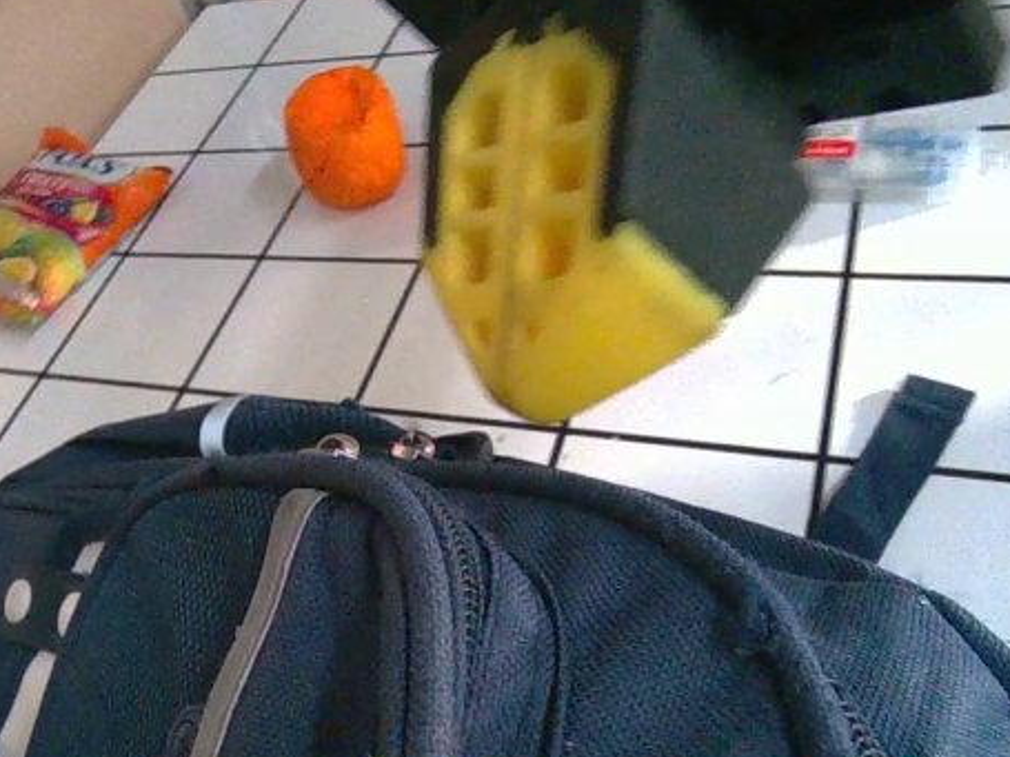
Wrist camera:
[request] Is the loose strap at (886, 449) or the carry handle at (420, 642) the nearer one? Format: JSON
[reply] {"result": "carry handle"}
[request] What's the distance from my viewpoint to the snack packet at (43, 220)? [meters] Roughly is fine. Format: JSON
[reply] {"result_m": 0.53}
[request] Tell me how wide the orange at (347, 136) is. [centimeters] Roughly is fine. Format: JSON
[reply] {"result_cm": 6}
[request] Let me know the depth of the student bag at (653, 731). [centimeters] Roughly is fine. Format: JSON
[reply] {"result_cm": 10}
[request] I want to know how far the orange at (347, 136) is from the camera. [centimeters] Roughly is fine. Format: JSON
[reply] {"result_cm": 47}
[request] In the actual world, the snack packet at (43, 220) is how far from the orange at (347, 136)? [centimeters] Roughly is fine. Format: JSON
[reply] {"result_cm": 20}
